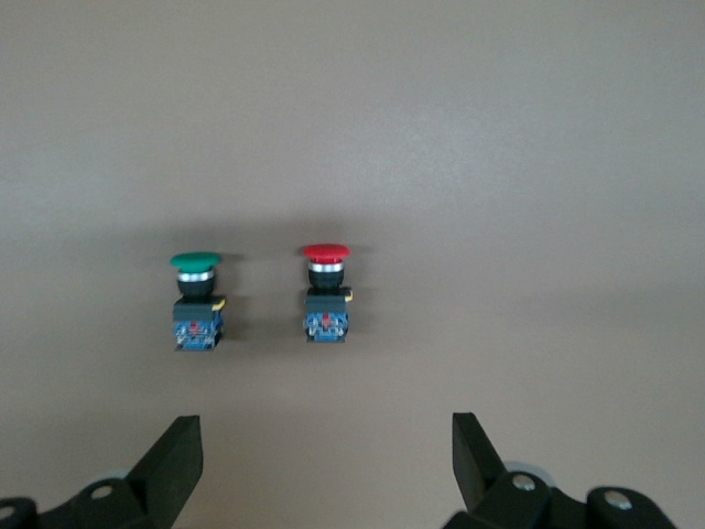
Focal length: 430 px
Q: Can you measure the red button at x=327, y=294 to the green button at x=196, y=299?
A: Just about 4.5 in.
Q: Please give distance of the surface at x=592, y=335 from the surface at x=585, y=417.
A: Best guess: 3.2 in.
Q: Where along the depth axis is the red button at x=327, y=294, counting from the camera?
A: The red button at x=327, y=294 sits about 14.2 in away.
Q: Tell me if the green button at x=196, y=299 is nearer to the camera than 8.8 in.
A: No
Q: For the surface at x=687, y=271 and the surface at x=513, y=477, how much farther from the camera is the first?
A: Around 10.8 in, I think.
